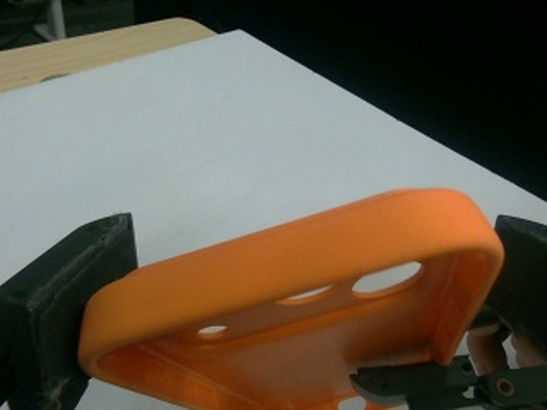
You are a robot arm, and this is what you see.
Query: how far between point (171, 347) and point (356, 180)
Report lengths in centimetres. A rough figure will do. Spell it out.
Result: twenty-nine centimetres
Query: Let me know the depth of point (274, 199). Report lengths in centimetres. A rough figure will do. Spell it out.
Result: thirty centimetres
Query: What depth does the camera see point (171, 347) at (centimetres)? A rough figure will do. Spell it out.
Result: eight centimetres
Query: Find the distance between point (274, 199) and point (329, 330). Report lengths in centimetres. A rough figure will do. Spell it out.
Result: twenty-one centimetres
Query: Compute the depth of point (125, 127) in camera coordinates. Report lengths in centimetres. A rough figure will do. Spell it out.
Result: thirty-one centimetres
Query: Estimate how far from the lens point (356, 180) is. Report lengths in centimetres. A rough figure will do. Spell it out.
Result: thirty-five centimetres
